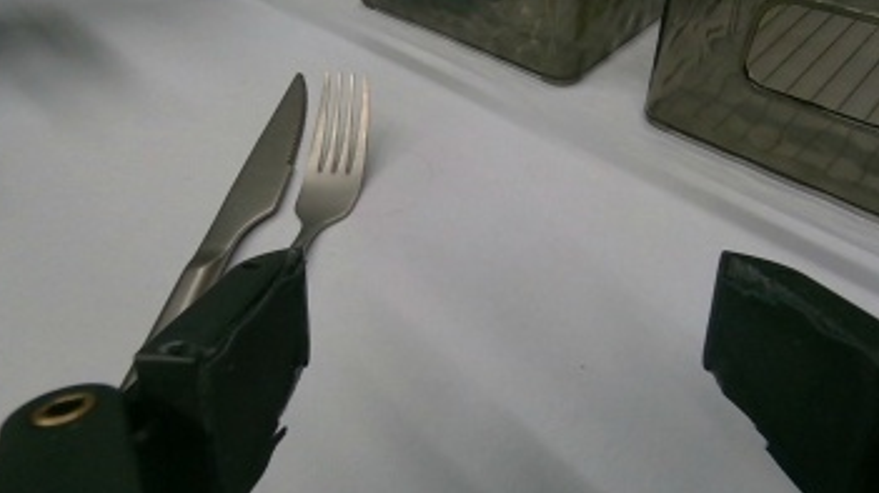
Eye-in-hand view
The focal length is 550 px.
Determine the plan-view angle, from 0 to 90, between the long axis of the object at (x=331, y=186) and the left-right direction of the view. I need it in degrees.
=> ~89°
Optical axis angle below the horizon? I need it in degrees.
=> ~48°
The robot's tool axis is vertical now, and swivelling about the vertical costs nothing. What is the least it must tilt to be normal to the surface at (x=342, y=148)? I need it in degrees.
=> ~1°
